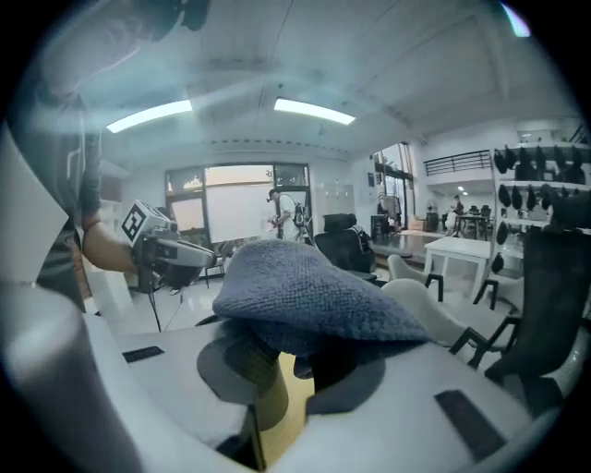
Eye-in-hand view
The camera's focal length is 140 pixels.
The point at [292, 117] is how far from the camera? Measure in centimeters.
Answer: 199.8
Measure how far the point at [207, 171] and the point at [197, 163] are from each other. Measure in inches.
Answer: 11.7
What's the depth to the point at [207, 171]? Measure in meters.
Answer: 2.708
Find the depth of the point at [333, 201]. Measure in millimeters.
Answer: 3140
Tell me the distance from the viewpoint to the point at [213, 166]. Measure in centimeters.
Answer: 274.0
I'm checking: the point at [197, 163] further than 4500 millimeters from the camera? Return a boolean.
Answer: False
